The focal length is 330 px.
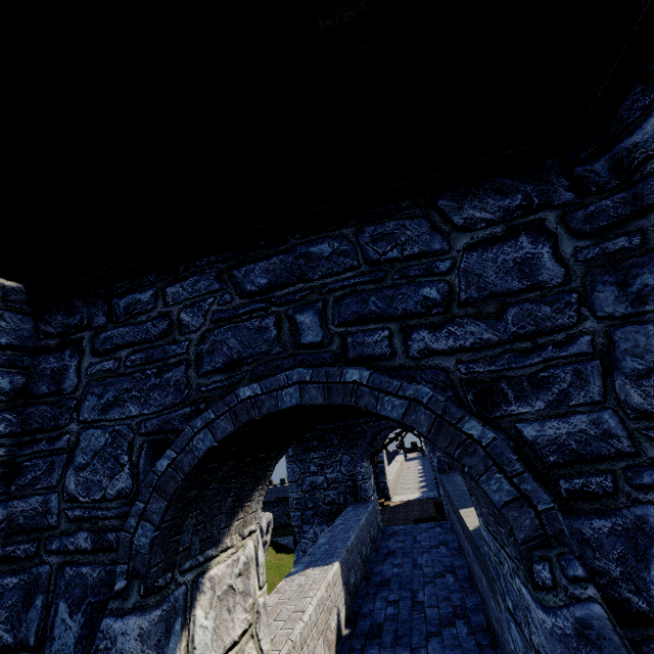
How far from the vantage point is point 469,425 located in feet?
7.58

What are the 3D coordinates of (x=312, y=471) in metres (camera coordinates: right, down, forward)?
(-0.63, 6.19, 14.00)

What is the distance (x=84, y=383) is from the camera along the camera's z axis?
3.40 m

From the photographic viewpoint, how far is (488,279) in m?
2.68

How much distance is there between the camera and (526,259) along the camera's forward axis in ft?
8.70

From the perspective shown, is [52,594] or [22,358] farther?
[22,358]

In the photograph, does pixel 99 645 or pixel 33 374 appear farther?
pixel 33 374

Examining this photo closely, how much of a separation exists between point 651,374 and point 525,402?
0.81 m

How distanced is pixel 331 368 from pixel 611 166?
2.76 m

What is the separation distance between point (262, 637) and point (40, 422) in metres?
3.54

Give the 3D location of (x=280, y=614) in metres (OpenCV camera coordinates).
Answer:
(-0.71, 4.37, 4.96)

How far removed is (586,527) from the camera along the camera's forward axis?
6.78ft

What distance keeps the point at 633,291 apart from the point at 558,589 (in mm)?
2043

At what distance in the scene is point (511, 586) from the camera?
2.67m

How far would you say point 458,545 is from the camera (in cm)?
977

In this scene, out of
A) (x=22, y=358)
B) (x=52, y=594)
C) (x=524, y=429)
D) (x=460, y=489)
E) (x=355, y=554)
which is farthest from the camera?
(x=460, y=489)

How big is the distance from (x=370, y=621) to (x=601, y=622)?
20.5 ft

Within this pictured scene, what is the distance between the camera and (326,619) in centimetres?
550

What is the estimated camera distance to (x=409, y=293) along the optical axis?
2.81 meters

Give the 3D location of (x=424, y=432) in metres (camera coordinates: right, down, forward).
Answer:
(0.71, 0.77, 2.37)

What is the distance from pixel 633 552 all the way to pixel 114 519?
12.6 feet

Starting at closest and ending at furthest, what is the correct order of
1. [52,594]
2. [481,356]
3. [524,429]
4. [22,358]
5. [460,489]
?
[524,429] → [481,356] → [52,594] → [22,358] → [460,489]

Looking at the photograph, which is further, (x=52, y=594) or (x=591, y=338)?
(x=52, y=594)
